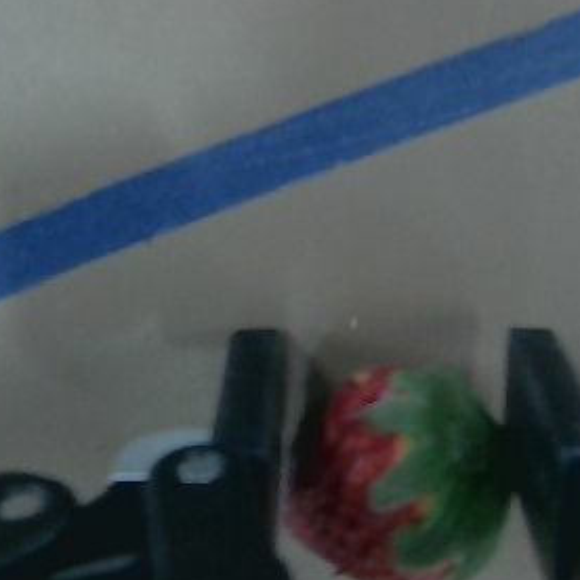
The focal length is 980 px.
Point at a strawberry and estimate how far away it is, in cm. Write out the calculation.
Position in the image: (400, 486)
Edges: (298, 453), (507, 501)
Size in the image = √((507 - 298)² + (501 - 453)²) = 214 px
Physical size ≈ 3.1 cm
Depth = focal length · physical size / size in the image = 980 · 3.1 / 214 = 14.2 cm
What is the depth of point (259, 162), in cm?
14.4
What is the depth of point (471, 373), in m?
0.159
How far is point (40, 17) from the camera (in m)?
0.133
